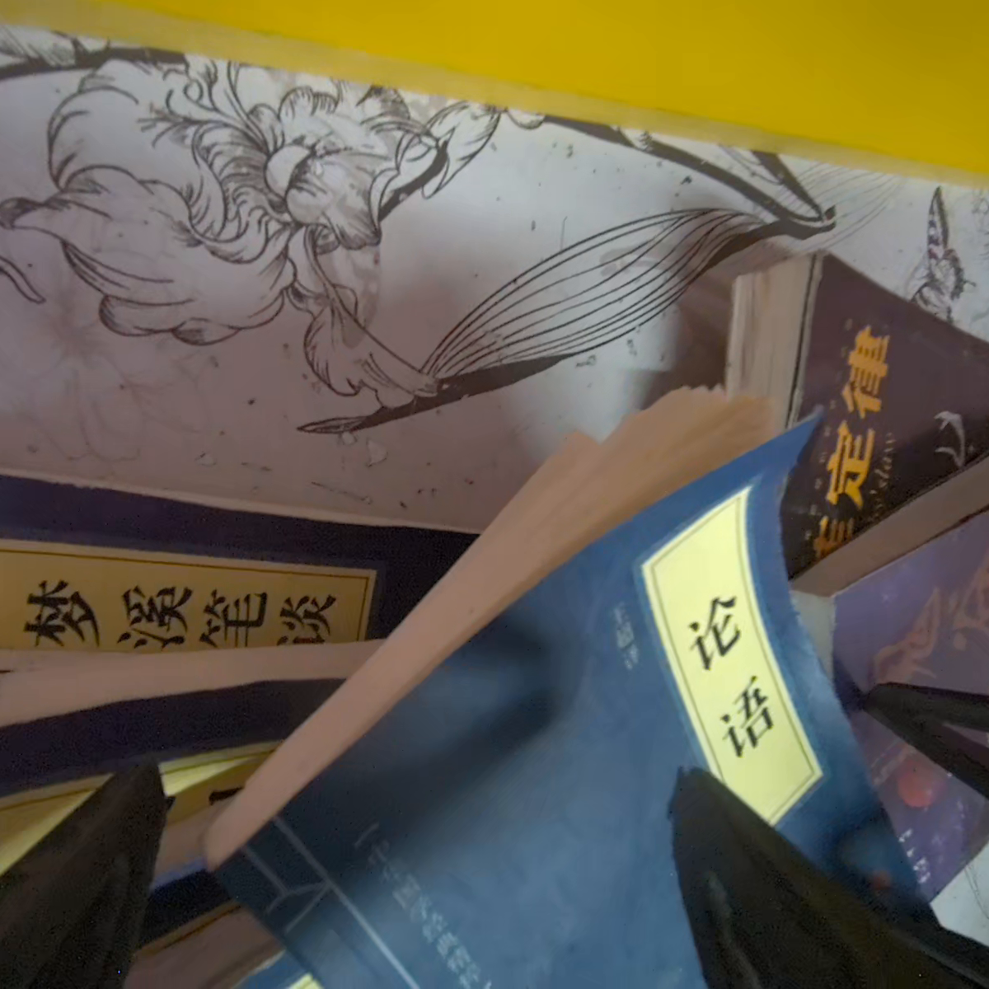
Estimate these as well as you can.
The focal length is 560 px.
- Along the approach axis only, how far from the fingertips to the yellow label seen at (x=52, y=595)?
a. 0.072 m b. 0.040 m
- b. 0.040 m
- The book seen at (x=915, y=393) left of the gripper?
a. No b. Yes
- a. No
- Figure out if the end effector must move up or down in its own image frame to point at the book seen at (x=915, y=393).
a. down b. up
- b. up
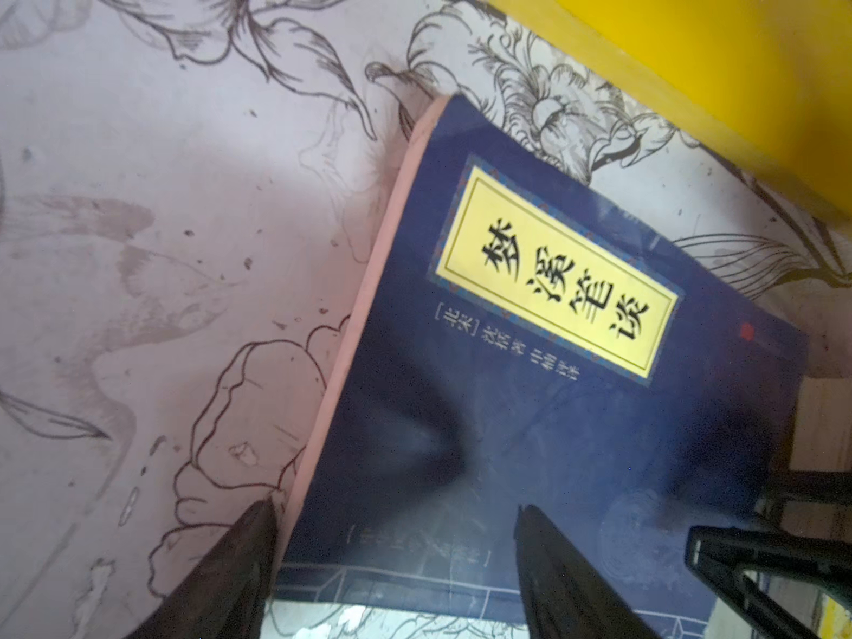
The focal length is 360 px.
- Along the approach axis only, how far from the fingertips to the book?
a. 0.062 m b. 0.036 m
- b. 0.036 m
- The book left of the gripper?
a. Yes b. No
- b. No
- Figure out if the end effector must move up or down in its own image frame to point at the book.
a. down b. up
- b. up
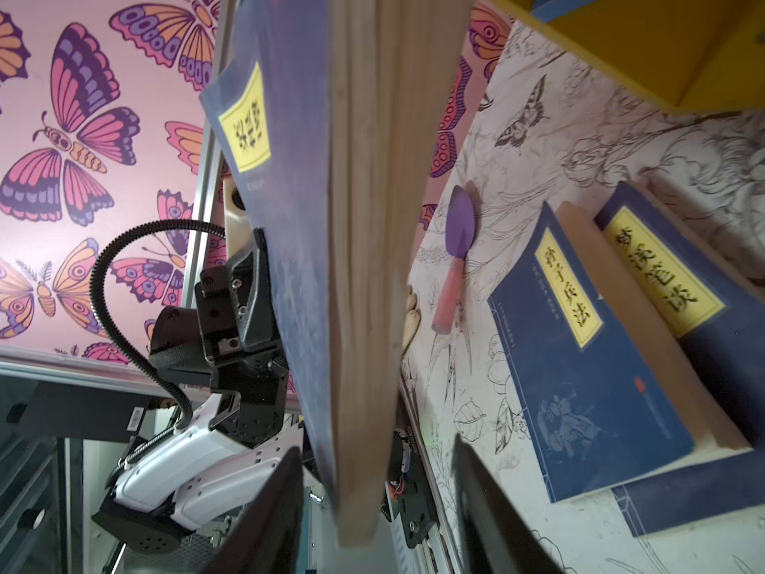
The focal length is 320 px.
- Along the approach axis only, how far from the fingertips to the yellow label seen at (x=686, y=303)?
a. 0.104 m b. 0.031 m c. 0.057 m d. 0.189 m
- a. 0.104 m
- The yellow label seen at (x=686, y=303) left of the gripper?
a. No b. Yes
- a. No
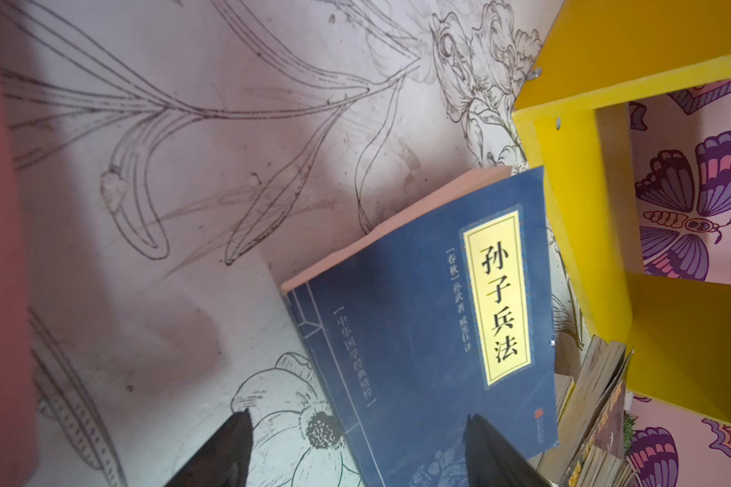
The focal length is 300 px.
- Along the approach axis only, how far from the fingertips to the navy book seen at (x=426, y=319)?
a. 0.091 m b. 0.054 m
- b. 0.054 m
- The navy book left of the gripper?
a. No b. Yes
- a. No
